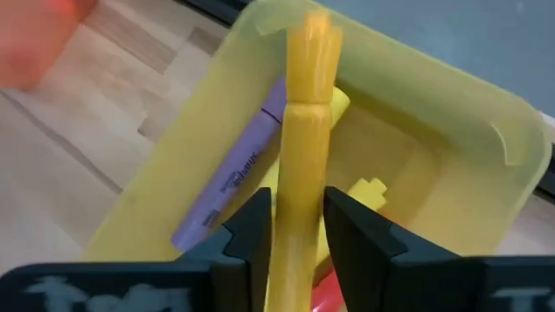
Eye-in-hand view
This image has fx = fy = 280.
| farther target (the yellow marker at 308,121, the spot at 102,231) | The spot at 102,231 |
| the spot at 364,86 observed depth | 15.3cm |
| the spot at 453,93 range from camera | 11.5cm |
| real distance the spot at 357,58 to the yellow marker at 308,121 | 6.2cm |
| dist the spot at 102,231 to the spot at 188,199 | 6.6cm |
